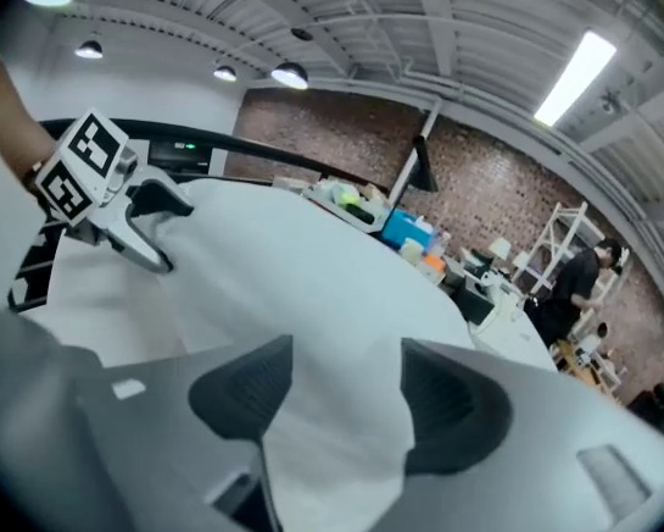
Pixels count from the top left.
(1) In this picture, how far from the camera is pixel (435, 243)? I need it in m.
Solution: 0.89
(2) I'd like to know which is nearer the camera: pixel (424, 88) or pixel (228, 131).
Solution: pixel (424, 88)
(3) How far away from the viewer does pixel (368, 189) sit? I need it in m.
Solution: 1.10
